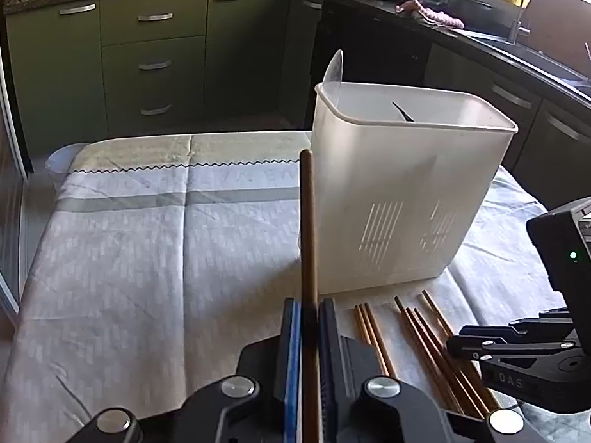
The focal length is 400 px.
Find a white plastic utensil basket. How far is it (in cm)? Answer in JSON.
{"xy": [400, 189], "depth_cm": 25.8}
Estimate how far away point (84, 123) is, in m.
1.523
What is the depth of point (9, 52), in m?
1.133
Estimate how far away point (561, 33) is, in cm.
110.3
